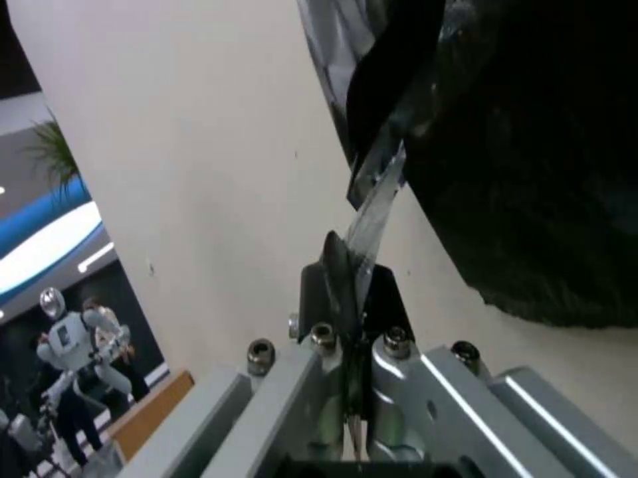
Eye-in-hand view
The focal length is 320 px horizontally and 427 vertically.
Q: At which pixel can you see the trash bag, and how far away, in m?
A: (532,152), 0.233 m
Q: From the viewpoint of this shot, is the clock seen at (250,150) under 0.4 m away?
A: I don't see the clock anywhere in the frame.
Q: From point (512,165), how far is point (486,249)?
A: Roughly 0.074 m.
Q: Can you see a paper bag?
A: Nope.
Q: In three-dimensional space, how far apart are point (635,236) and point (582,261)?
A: Roughly 0.034 m.
